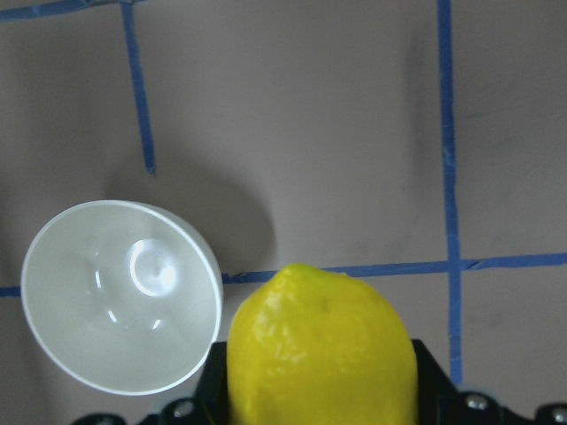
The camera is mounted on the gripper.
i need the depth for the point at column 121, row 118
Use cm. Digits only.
34.4
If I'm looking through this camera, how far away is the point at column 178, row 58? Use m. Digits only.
0.330
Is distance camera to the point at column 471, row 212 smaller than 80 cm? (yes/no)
yes
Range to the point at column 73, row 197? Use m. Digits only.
0.364
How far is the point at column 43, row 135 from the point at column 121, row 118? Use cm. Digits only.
7.3
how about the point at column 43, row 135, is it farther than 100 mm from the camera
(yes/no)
yes
